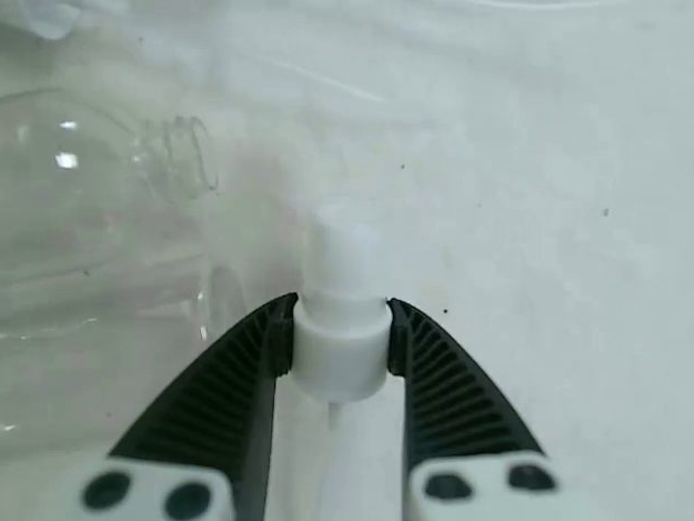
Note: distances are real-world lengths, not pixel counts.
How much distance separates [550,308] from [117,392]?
0.13 m

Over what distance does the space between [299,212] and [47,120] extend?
0.07m

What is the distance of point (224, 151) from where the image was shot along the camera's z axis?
14.3cm

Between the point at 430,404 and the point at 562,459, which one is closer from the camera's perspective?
the point at 430,404

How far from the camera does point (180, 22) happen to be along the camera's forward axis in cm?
14.0

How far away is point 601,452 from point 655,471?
20mm

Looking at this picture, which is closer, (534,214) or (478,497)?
(478,497)

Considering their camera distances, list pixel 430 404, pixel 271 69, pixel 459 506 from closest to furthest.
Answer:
1. pixel 459 506
2. pixel 430 404
3. pixel 271 69

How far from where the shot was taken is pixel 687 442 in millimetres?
154

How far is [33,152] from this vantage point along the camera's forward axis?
0.14 meters

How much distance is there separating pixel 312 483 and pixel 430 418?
81 mm

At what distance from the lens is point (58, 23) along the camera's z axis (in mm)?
141

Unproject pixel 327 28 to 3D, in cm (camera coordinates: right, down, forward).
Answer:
(-0.5, -6.4, 14.0)

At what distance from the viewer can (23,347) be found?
0.495 ft

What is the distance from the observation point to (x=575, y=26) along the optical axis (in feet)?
0.46

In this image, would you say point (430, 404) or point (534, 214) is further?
point (534, 214)

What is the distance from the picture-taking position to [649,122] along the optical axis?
0.467 feet

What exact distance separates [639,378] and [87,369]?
16.6cm

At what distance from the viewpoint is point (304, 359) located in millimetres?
123

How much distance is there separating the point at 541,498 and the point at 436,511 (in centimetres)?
1.6

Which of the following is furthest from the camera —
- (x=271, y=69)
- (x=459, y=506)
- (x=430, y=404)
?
(x=271, y=69)

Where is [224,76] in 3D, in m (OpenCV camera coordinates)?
(-0.034, -0.051, 0.141)

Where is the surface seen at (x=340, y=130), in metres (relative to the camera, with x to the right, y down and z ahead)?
(-0.002, -0.037, 0.142)
